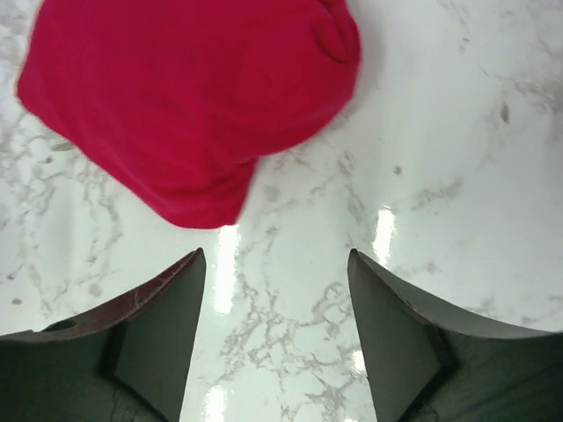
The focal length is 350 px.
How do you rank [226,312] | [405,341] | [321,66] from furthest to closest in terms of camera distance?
[226,312] > [321,66] > [405,341]

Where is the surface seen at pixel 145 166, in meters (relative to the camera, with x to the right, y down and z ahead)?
(-0.097, -0.033, 0.247)

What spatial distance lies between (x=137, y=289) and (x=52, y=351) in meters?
0.051

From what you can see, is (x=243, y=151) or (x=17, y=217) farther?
(x=17, y=217)

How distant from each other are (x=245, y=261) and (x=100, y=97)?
0.543 feet

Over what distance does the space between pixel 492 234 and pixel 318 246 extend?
127 millimetres

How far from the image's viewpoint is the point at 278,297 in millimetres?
286

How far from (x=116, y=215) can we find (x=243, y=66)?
0.587ft

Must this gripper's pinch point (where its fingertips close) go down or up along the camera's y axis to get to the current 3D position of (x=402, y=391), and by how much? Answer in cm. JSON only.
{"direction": "down", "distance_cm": 2.5}

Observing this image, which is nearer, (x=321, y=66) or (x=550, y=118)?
(x=321, y=66)

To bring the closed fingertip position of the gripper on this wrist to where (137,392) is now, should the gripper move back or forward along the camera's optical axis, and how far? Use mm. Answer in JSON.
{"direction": "back", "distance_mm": 68}

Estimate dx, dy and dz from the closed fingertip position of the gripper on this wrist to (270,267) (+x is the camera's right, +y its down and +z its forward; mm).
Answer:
(-6, 25, 134)

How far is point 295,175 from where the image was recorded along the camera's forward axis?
0.882 feet

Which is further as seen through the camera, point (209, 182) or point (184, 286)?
point (209, 182)

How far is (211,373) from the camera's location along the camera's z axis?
12.13 inches

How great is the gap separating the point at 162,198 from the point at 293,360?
173 mm

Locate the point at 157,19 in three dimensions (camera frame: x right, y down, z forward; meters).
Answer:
(-0.084, -0.132, 0.234)

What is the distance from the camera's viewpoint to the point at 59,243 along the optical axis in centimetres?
32.0

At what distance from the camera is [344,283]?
27.3 cm

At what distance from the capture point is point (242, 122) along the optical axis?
21.6cm

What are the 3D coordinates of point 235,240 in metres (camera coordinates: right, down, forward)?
(-0.037, 0.024, 0.286)

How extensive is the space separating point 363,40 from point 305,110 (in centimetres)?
8.2

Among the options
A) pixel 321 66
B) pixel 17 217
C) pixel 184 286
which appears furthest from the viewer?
pixel 17 217

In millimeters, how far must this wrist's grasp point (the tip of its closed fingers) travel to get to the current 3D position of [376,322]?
53

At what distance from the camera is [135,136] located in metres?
0.239

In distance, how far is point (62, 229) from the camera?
317mm

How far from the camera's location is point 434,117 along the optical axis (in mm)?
244
